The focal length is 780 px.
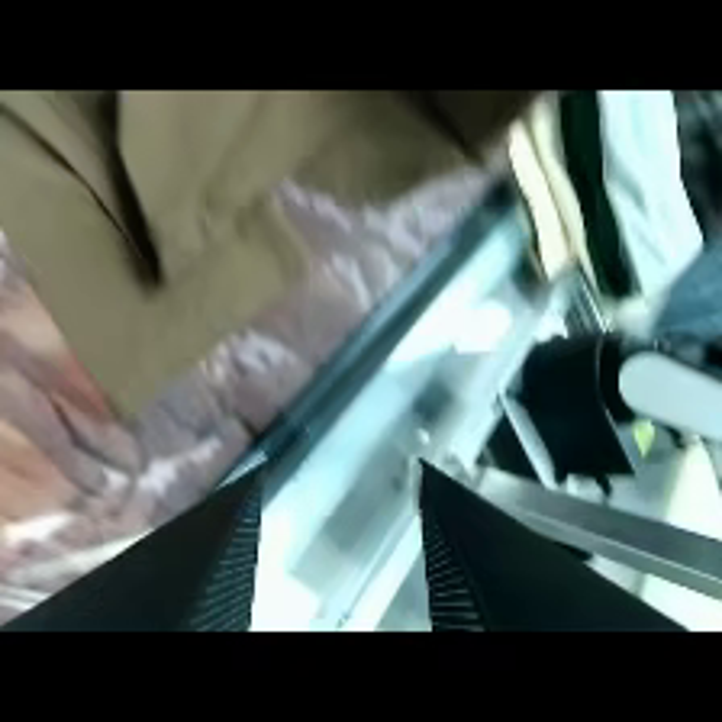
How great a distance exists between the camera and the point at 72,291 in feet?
1.350

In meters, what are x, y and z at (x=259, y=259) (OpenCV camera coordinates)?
(-0.052, -0.075, 0.513)

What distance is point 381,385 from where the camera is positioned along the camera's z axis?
1.910 feet

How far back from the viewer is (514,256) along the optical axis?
75.4cm

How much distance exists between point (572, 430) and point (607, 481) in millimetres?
73

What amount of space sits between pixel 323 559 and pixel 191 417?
0.444 ft

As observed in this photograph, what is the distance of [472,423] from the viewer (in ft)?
2.098

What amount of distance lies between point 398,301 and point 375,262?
3.8cm

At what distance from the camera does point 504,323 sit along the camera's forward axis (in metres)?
0.722

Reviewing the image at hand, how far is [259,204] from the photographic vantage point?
1.700ft

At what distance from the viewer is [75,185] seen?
1.389 feet

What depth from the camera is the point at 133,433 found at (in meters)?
0.429

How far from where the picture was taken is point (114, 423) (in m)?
0.421

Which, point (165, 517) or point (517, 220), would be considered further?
point (517, 220)

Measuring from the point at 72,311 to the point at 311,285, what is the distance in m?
0.184

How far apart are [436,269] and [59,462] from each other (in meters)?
0.374

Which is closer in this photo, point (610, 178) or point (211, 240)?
point (211, 240)

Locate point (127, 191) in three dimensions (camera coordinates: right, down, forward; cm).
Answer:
(-12.1, -10.5, 44.6)

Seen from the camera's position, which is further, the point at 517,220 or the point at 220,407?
the point at 517,220

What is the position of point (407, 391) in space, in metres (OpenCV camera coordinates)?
(0.055, 0.014, 0.602)

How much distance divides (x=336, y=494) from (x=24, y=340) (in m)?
0.234
